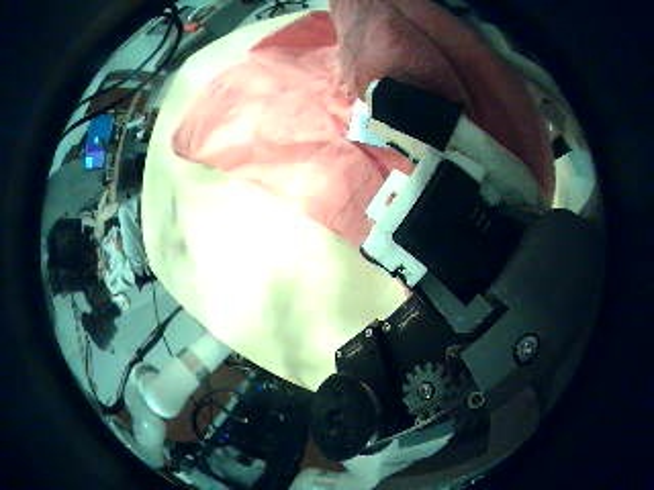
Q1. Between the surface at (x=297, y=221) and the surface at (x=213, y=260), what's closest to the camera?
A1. surface at (x=297, y=221)

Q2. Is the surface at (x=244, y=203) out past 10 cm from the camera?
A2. yep

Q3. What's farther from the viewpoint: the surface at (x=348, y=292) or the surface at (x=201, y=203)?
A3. surface at (x=201, y=203)

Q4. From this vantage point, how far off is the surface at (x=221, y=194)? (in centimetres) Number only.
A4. 19.1

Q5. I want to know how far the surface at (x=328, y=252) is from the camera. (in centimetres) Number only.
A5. 17.0

